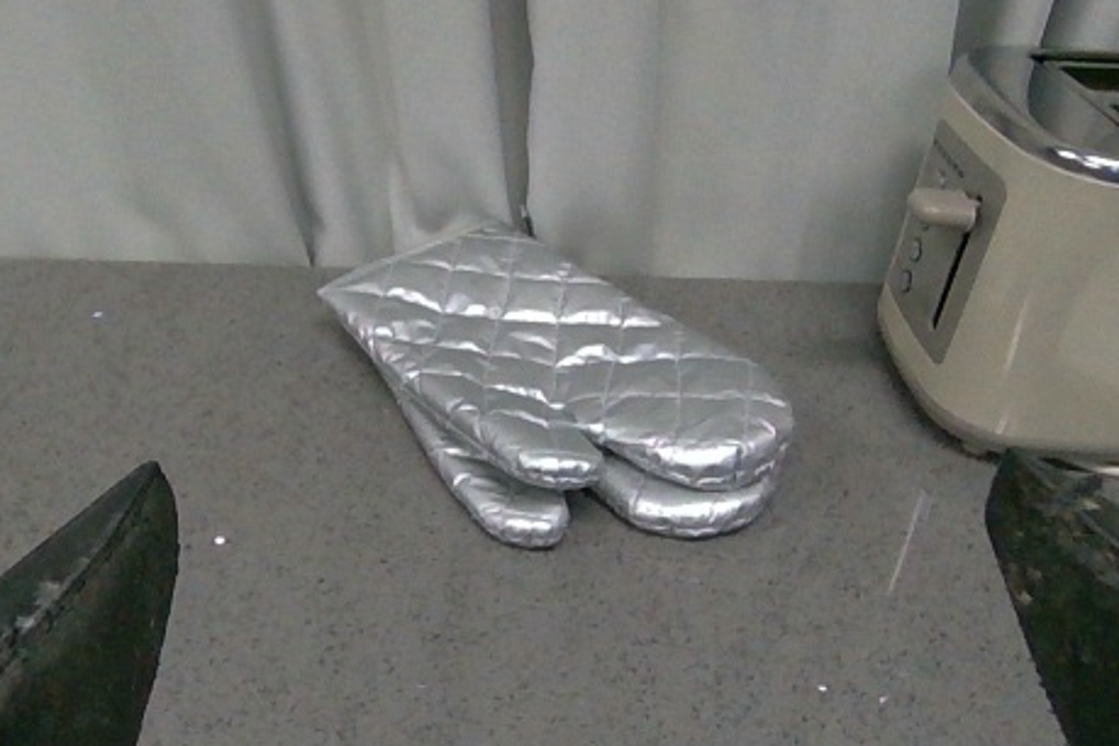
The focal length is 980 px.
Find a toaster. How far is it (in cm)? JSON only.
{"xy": [1069, 310], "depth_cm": 46.7}
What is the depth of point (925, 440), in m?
0.550
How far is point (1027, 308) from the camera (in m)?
0.475
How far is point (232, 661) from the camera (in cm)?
41.3
